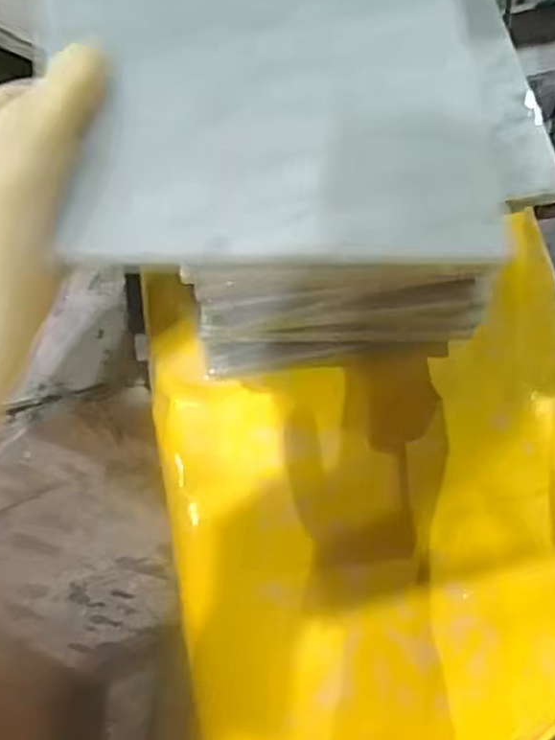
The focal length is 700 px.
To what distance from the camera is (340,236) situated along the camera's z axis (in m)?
0.308

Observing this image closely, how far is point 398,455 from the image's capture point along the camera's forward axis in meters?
0.500

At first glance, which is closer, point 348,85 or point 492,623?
point 348,85

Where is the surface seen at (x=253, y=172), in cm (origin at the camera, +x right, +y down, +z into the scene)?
(-1.1, -8.4, 31.0)

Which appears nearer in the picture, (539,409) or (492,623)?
(492,623)

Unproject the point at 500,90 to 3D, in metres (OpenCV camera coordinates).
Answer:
(0.135, -0.167, 0.446)

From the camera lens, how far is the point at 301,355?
53.6 cm

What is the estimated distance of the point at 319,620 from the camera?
1.481ft

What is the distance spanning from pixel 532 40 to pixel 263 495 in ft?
6.122

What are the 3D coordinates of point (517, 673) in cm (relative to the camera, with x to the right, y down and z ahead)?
(15.0, 19.0, 42.6)

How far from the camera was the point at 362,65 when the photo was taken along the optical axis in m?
0.339

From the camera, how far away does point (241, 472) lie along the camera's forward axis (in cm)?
49.8

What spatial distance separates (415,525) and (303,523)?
0.253 feet

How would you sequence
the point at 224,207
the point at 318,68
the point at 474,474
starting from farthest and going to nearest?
the point at 474,474
the point at 318,68
the point at 224,207

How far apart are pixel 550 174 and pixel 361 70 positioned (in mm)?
151

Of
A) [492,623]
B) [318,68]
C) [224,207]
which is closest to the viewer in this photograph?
[224,207]

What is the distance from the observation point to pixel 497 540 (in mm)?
468

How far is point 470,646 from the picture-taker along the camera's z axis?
437mm

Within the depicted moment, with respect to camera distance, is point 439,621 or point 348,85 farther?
point 439,621

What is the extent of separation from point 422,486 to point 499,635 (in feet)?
0.359

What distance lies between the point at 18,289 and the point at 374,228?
0.493 feet

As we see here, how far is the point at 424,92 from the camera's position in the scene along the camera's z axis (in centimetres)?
34.0

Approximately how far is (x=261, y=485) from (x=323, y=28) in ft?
0.937
